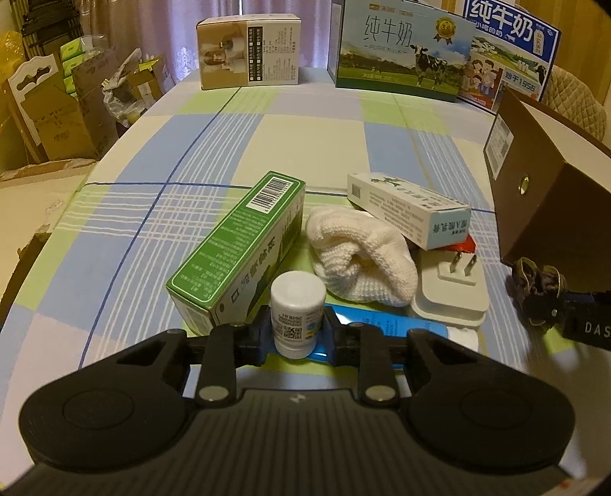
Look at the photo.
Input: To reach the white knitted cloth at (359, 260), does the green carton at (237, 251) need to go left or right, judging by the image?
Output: right
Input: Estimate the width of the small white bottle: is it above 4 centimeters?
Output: no
